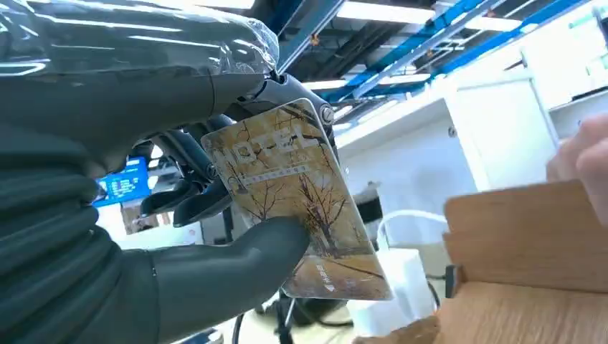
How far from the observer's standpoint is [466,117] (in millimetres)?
327

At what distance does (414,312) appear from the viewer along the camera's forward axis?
0.264 metres

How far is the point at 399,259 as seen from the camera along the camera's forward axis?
27.6cm
